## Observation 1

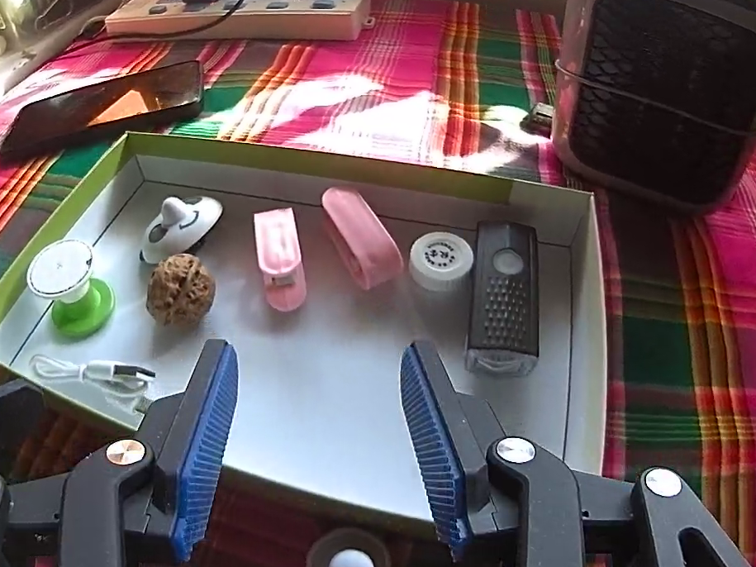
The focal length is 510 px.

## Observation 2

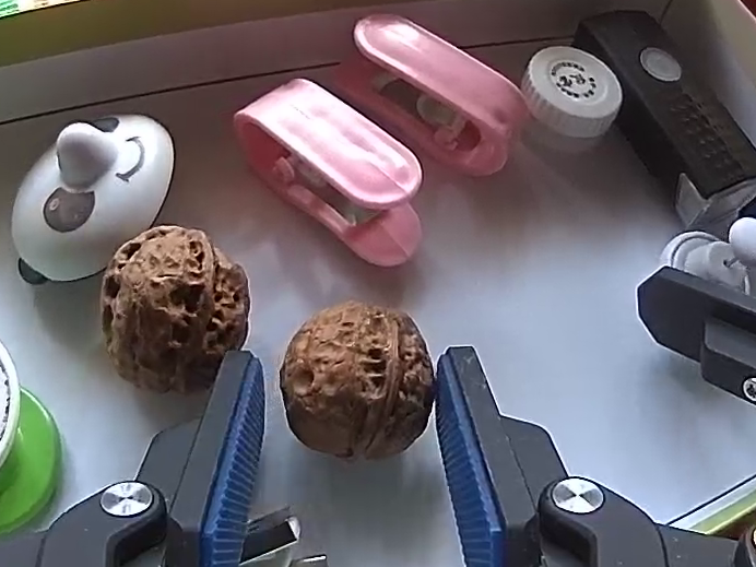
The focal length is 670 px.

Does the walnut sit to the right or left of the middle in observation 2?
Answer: Left
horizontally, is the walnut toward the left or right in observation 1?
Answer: Left
